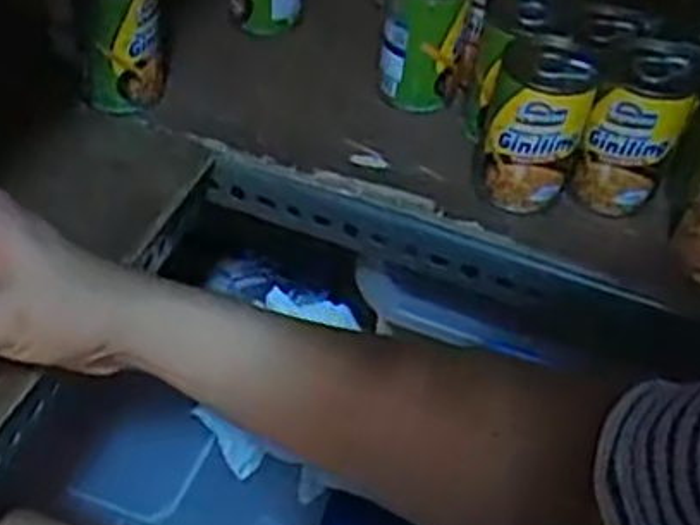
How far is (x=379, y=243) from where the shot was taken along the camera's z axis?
0.584 meters

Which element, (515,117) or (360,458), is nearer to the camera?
(360,458)

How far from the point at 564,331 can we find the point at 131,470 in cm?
30.9

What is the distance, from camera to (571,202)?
0.570 meters

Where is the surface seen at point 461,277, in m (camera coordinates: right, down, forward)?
(0.065, 0.009, 0.581)

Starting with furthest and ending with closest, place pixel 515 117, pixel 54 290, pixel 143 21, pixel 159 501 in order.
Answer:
pixel 159 501, pixel 143 21, pixel 515 117, pixel 54 290

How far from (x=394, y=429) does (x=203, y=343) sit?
0.089 meters

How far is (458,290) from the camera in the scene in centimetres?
59.0

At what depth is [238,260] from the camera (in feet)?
2.663

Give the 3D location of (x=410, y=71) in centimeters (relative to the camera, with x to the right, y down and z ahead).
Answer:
(3.7, -11.8, 60.7)

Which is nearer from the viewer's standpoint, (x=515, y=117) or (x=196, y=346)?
(x=196, y=346)

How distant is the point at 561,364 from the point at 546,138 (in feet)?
0.484

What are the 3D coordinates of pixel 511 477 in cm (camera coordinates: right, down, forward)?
(6.7, 8.9, 40.9)

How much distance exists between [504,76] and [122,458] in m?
0.365

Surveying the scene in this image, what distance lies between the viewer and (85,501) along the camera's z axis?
0.658 m

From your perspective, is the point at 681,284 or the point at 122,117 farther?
the point at 122,117

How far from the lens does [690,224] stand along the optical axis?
1.697ft

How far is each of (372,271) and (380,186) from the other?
0.071 metres

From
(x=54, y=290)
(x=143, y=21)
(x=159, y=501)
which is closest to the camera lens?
(x=54, y=290)

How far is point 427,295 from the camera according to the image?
607mm

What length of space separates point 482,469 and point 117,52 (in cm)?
32.9

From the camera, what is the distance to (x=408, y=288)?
2.006 ft

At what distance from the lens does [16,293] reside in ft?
1.293
